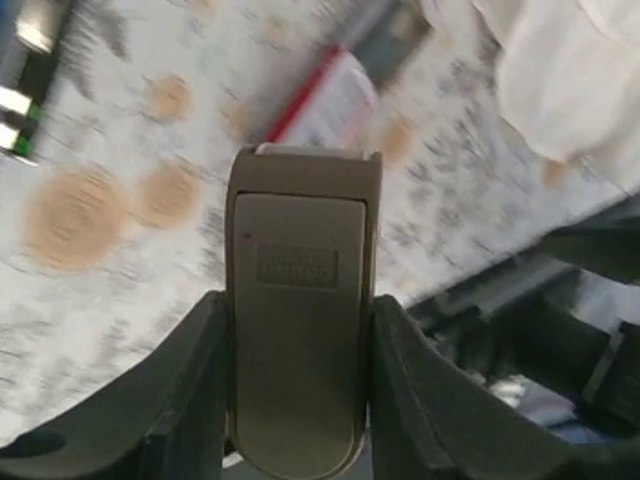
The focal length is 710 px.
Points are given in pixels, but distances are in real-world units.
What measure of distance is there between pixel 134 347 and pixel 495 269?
12.88 inches

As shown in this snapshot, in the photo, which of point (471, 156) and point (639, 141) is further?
point (639, 141)

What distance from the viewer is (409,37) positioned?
14.17 inches

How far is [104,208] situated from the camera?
0.867 ft

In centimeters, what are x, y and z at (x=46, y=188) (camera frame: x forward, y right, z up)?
(24.4, -9.5, 1.8)

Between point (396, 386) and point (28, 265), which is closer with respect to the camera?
point (396, 386)

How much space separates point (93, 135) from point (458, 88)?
0.236 m

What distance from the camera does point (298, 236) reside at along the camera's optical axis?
123 mm

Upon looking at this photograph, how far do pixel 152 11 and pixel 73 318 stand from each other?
0.390 feet

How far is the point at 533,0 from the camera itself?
410 mm

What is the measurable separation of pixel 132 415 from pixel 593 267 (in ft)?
0.817

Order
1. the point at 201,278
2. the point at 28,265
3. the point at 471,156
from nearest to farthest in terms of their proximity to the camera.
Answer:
the point at 28,265
the point at 201,278
the point at 471,156

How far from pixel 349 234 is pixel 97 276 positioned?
17.6 cm

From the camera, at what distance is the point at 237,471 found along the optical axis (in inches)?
15.23

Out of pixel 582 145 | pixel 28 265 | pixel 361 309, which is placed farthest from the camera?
pixel 582 145

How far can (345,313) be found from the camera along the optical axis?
127 mm

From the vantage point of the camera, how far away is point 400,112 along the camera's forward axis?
15.00 inches

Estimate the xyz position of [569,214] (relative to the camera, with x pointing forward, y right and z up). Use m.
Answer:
(0.612, 0.215, 0.022)

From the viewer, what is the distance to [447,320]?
52.6 cm

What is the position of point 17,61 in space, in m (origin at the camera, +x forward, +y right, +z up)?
(0.187, -0.081, 0.048)

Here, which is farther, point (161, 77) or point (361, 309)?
point (161, 77)

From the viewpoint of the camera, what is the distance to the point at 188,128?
280 mm

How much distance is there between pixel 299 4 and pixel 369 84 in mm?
51
